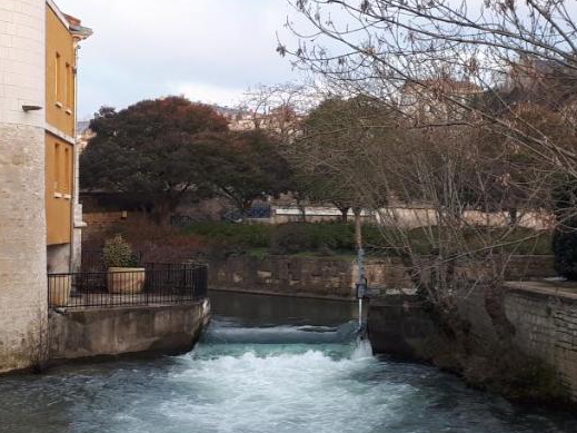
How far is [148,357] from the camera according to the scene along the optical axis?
63.5 feet

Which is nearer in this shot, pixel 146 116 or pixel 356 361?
pixel 356 361

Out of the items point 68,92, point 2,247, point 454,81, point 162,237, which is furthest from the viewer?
point 162,237

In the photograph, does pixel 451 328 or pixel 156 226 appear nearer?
pixel 451 328

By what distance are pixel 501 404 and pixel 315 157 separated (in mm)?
10481

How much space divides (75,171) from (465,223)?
10.4 m

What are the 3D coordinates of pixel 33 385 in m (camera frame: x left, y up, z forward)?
(4.33, -2.87, 16.52)

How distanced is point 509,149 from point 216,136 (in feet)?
81.6

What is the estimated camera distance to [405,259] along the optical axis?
98.4 feet

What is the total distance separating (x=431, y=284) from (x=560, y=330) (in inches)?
152

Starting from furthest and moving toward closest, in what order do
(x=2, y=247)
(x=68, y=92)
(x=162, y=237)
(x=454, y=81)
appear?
(x=162, y=237), (x=68, y=92), (x=2, y=247), (x=454, y=81)

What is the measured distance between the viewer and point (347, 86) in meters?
8.11

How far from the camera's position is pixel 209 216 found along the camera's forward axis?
144 feet

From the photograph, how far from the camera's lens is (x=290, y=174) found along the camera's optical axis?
127 feet

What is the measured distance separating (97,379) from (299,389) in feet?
11.9

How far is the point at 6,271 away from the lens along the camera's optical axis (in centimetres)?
1727

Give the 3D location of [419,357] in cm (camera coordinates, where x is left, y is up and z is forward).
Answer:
(-271, -289, 1967)

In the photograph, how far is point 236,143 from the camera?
3872 cm

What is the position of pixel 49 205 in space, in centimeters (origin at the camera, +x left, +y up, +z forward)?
(512, 25, 2054)

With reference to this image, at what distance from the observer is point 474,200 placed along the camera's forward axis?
813 inches

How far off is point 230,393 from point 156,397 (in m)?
1.34

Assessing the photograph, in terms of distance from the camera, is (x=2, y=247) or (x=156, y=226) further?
(x=156, y=226)

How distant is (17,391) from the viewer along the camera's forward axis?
16.1m
